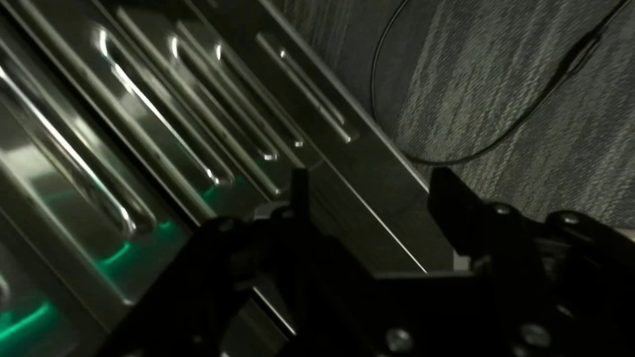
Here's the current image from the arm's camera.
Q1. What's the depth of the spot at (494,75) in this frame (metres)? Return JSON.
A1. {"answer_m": 0.776}

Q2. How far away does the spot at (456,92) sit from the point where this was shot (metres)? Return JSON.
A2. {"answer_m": 0.813}

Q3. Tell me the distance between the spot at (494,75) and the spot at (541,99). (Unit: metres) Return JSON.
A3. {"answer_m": 0.115}

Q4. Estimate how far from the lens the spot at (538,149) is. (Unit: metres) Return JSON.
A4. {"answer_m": 0.816}

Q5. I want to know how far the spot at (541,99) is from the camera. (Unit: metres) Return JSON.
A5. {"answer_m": 0.780}

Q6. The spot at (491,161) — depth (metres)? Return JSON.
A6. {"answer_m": 0.852}

